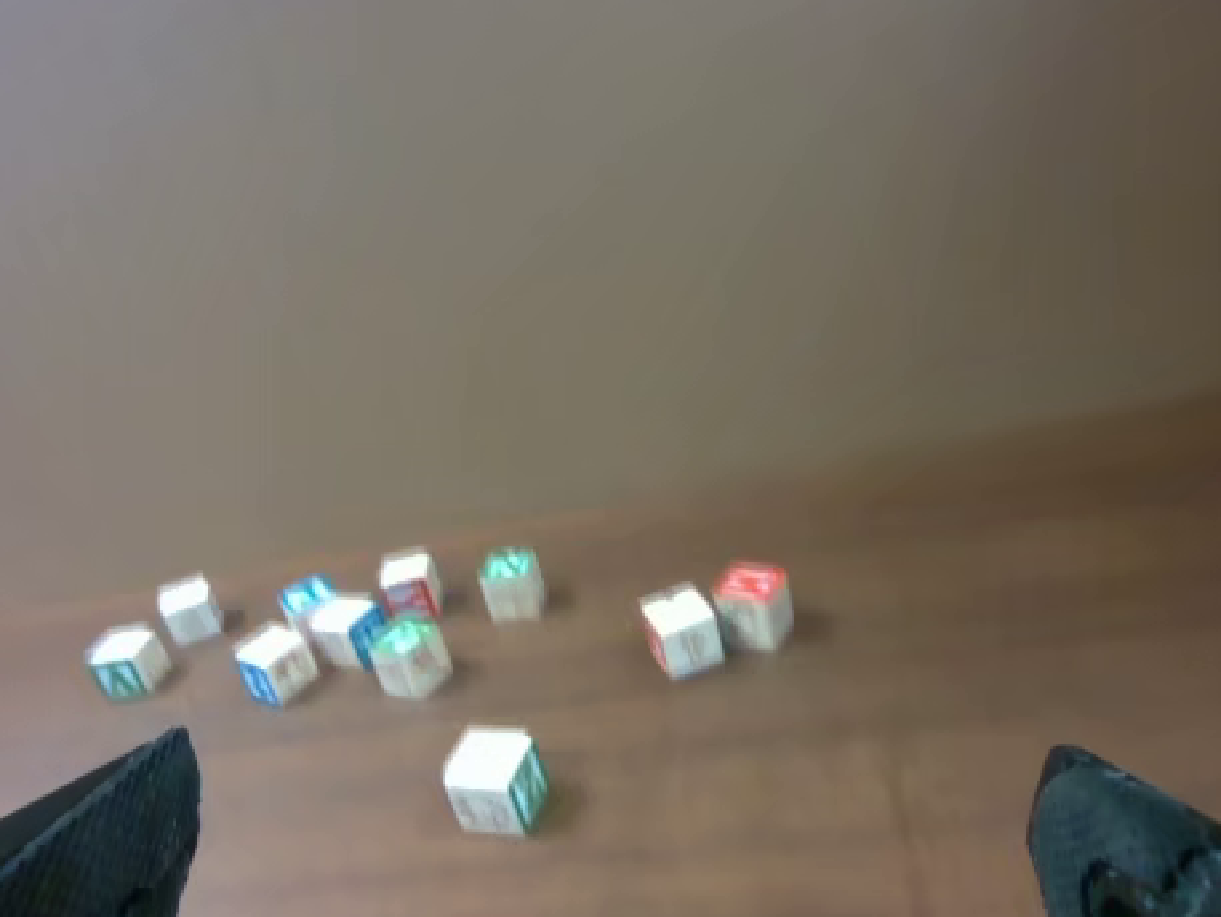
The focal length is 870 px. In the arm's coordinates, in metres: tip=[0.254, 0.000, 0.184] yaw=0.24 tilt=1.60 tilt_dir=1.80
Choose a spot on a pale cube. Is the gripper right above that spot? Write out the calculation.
Pale cube: at (750, 593)
Going straight down, the gripper lands: below the picture
Offset right in the picture ≈ 0.031 m
Offset up in the picture ≈ 0.303 m
Picture right, in the arm's axes = (cos(yaw), sin(yaw)) = (cos(0.24), sin(0.24)) = (0.971, 0.238)
Picture up, in the arm's axes = (-sin(yaw), cos(yaw)) = (-0.238, 0.971)
Move = offset right × picture right + offset up × picture up = 0.031 × (0.971, 0.238) + 0.303 × (-0.238, 0.971) = (-0.042, 0.302) m
Goal = tip + move = (0.254, 0.000) + (-0.042, 0.302) = (0.212, 0.302) m
Distance to move = √((-0.042)² + 0.302²) = 0.305 m
Lined up (within 0.02 m)? 0.305 ≥ 0.02, so no
